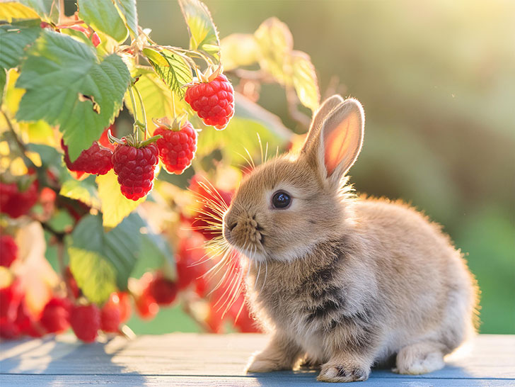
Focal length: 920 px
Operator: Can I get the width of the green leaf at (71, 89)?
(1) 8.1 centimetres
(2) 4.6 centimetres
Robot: 2
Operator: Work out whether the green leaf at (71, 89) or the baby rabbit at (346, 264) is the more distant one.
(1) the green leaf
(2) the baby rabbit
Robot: 2
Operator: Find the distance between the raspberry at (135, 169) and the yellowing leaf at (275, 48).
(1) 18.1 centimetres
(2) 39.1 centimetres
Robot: 1
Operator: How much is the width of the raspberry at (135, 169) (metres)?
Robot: 0.022 metres
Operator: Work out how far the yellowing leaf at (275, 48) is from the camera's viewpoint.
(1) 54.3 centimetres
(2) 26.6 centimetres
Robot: 1
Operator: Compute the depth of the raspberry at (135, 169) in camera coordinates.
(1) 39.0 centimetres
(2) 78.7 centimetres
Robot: 1
